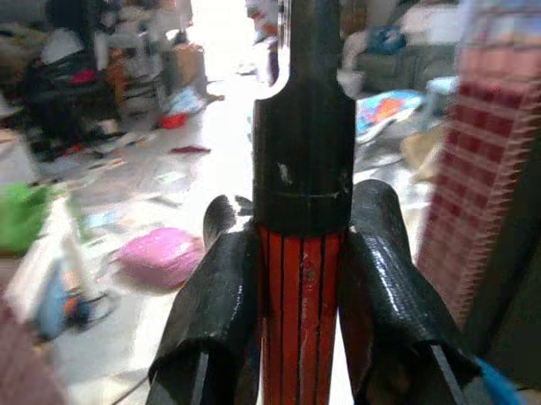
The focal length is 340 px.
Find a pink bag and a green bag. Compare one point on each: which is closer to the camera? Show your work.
Pink bag: at (162, 257), depth: about 116.3 cm
Green bag: at (25, 206), depth: about 95.4 cm
Compare the depths: 95.4 < 116.3
Closer: green bag
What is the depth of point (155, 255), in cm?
117.6
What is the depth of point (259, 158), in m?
0.075
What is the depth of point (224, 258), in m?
0.072
